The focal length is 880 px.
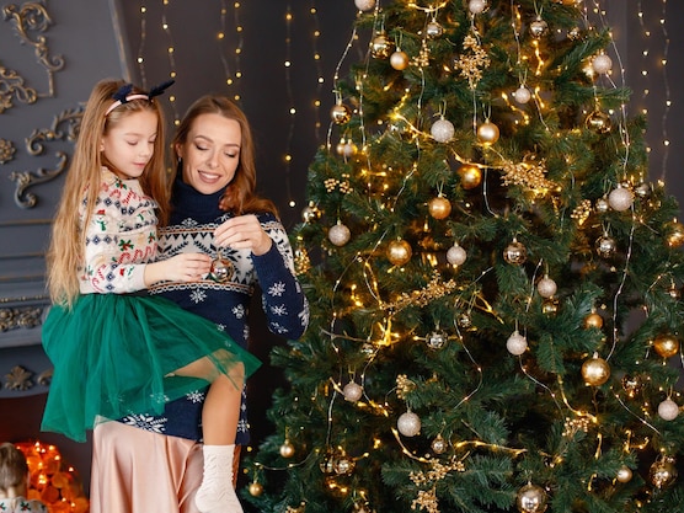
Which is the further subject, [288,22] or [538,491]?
[288,22]

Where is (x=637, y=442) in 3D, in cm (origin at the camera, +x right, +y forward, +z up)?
(87, 257, -55)

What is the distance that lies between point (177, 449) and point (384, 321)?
0.73m

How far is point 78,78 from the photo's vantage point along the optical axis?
9.41 ft

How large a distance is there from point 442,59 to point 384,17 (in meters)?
0.21

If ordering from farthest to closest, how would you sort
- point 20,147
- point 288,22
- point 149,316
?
point 288,22 > point 20,147 > point 149,316

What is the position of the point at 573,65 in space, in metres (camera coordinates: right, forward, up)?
(0.63, 2.39, 0.52)

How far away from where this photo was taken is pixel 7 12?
2.78m

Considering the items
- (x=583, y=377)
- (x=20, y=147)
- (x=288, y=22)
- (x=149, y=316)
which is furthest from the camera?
(x=288, y=22)

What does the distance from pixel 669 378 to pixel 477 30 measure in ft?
3.64

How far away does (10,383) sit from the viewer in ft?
9.53

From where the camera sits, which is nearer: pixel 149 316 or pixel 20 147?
pixel 149 316

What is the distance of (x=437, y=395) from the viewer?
2.35 metres

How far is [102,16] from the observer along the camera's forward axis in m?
2.90

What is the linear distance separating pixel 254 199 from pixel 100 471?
30.2 inches

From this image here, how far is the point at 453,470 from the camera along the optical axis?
7.81ft

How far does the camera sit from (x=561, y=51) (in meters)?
2.49

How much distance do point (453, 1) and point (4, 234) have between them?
1.57 meters

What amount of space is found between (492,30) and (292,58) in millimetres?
1188

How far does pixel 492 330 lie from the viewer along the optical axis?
2550 millimetres

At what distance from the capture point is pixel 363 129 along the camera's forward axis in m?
2.51

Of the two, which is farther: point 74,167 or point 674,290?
point 674,290

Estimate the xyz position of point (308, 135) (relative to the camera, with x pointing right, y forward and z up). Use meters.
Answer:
(-0.13, 3.46, 0.47)
